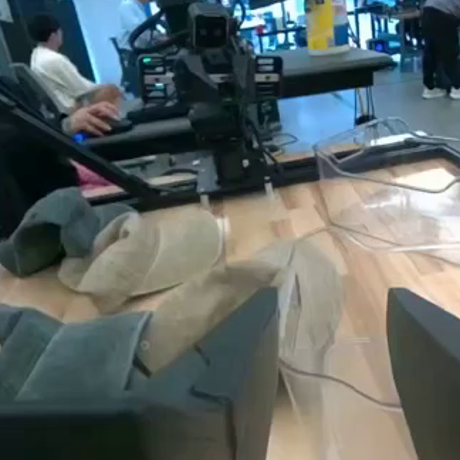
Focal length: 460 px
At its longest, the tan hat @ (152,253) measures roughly 193 mm.
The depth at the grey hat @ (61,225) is 532 mm.
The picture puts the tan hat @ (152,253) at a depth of 530 mm.
